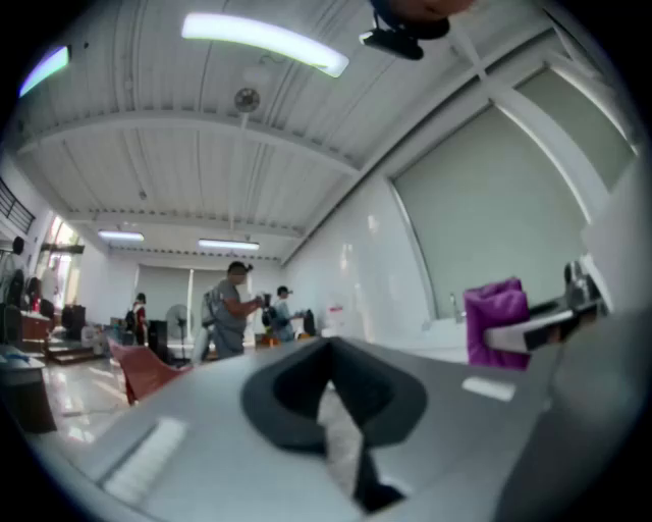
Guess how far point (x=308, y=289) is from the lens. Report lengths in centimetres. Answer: 329.4 cm
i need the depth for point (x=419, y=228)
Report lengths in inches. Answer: 59.3 in
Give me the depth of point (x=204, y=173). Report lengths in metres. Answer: 1.572 m
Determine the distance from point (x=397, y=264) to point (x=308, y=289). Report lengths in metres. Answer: 2.185 m
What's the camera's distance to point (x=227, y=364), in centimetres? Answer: 6.0 cm
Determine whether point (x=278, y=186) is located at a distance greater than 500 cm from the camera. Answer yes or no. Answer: no
